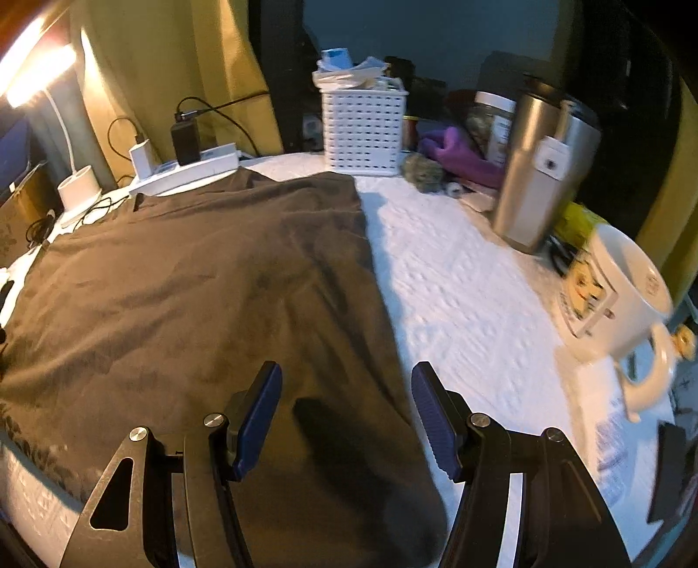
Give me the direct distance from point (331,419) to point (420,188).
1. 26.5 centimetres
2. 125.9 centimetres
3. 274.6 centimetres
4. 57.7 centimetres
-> 1. 26.5 centimetres
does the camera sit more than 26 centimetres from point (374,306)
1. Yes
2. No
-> 2. No
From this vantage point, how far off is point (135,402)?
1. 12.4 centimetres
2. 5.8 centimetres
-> 1. 12.4 centimetres
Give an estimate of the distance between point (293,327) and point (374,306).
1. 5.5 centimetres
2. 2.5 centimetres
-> 1. 5.5 centimetres
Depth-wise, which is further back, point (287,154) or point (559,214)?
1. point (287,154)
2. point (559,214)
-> 1. point (287,154)
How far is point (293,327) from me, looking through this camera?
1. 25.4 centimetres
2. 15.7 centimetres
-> 2. 15.7 centimetres
